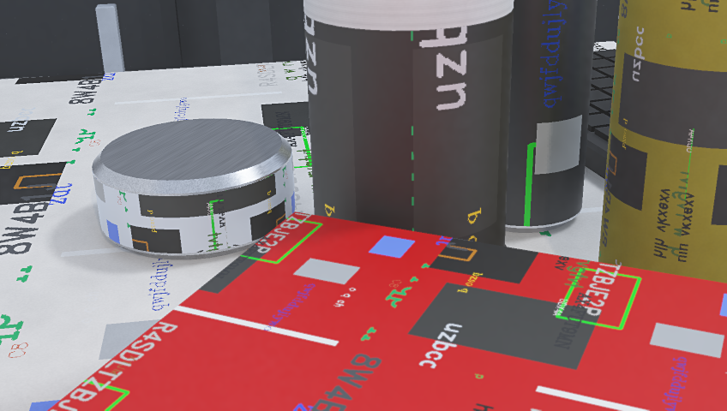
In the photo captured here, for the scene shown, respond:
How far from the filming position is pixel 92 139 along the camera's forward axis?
519 millimetres

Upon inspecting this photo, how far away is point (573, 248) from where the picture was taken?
378mm

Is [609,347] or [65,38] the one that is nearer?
[609,347]

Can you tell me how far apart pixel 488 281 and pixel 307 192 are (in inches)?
8.90

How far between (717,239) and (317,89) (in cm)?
12.9

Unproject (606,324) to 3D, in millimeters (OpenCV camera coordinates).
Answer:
(53, 26, 203)

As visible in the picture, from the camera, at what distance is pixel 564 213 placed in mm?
390

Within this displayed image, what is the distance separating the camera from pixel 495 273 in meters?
0.226

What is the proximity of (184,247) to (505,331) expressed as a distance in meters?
0.199

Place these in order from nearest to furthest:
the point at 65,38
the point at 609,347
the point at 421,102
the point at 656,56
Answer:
the point at 609,347
the point at 421,102
the point at 656,56
the point at 65,38

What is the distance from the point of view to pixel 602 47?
67.4 cm

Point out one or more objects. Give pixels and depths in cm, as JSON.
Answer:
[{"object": "can", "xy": [194, 187], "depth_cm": 36.3}]

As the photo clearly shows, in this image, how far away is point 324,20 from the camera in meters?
0.250

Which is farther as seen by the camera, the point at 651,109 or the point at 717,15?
the point at 651,109

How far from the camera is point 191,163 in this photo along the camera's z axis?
0.380 metres

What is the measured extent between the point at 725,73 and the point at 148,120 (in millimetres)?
366

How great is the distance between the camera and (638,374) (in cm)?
18.5

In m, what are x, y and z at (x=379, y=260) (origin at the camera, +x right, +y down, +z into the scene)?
(0.004, 0.014, 0.234)
